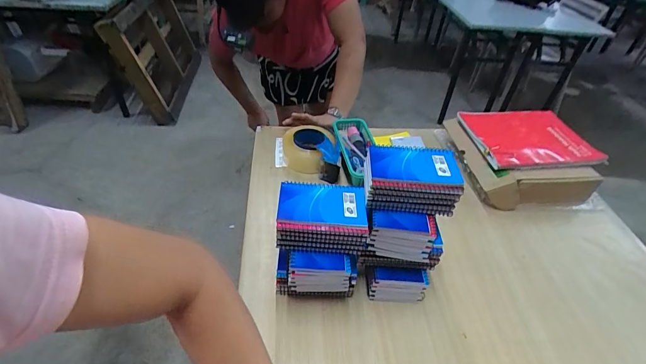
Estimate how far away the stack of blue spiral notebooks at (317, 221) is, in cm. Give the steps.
Opposite edges: (276, 218), (367, 218)
Physical span: about 13.7 cm
Span in pixels = 367 - 276 = 91 px
Focal length: about 360 px
Depth = focal length * physical span / span in pixels = 360 * 13.7 / 91 = 54.2 cm
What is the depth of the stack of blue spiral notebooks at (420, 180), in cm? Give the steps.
Opposite edges: (363, 174), (464, 184)
Physical span: about 15.2 cm
Span in pixels = sqrt((464 - 363)^2 + (184 - 174)^2) = 101 px
Depth = focal length * physical span / span in pixels = 360 * 15.2 / 101 = 54.2 cm
